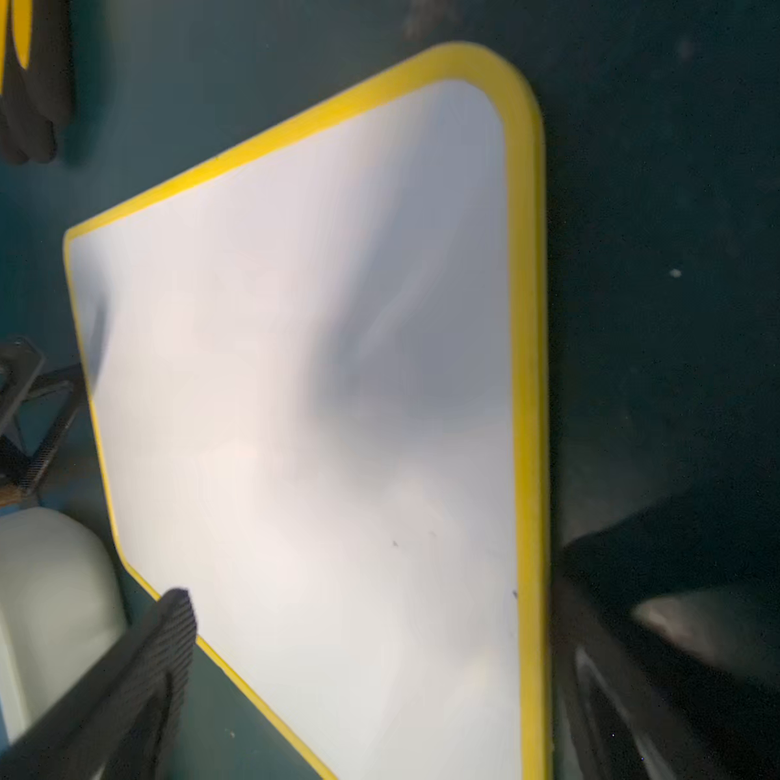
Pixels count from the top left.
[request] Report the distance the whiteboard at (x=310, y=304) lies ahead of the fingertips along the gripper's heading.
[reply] 6.0 centimeters.
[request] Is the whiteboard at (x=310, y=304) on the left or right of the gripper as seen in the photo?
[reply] Left.
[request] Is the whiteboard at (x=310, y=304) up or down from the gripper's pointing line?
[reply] Up.
